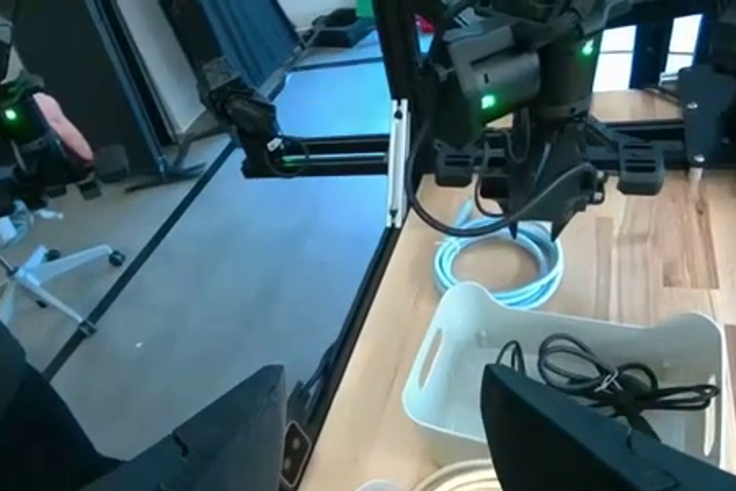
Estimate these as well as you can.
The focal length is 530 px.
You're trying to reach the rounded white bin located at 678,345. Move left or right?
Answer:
Hmm, right.
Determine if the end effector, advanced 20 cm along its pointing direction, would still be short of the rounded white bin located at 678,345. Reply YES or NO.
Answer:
YES
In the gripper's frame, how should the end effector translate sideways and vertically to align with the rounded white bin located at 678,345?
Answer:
Shift 23.4 cm right and 11.4 cm down.
